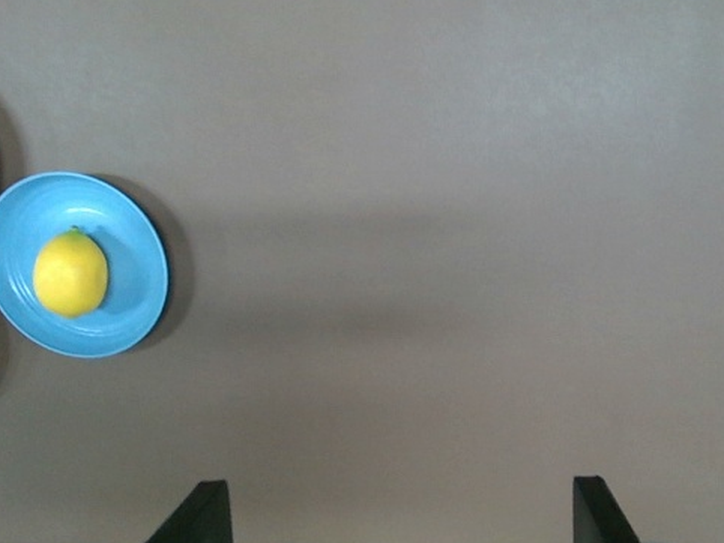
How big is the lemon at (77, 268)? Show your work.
Physical size ≈ 7.5 cm
Opposite edges: (42, 304), (98, 248)
Apparent size = √((98 − 42)² + (304 − 248)²) = 79 px
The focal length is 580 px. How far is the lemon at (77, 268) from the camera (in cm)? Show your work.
Distance from the camera = focal length × physical size ÷ apparent size = 580 × 7.5 ÷ 79 = 55.1 cm
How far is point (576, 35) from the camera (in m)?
0.547
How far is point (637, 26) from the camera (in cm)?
54.2
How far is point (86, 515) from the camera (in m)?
0.700
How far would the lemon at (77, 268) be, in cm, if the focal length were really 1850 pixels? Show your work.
Distance from the camera = focal length × physical size ÷ apparent size = 1850 × 7.5 ÷ 79 = 175.6 cm
